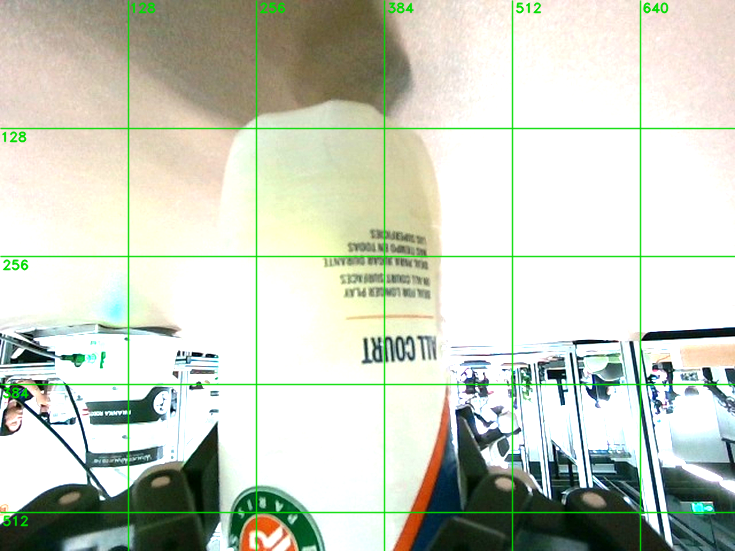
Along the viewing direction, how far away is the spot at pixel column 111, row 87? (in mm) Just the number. 145
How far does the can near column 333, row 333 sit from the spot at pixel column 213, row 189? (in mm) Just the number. 147
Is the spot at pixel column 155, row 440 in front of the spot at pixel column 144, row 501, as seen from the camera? No.
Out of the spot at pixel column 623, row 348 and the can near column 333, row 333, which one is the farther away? spot at pixel column 623, row 348
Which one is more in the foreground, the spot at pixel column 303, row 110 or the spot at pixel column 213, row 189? spot at pixel column 303, row 110
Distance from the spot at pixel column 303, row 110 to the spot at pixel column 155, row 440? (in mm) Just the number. 750
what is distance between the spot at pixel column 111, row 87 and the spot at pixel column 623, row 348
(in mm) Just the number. 1539
